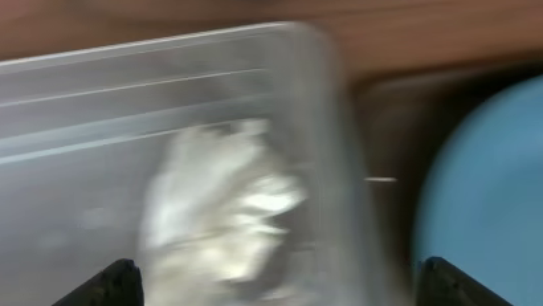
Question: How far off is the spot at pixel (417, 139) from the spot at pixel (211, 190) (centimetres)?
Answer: 13.2

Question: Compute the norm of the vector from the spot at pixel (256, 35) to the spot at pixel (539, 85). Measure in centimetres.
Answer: 17.2

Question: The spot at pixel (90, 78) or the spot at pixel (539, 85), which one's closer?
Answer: spot at pixel (539, 85)

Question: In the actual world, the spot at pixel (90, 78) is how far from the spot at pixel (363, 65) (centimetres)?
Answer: 17.8

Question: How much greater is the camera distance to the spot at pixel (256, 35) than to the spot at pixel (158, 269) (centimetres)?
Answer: 6.5

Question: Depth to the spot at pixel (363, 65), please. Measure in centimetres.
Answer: 28.0

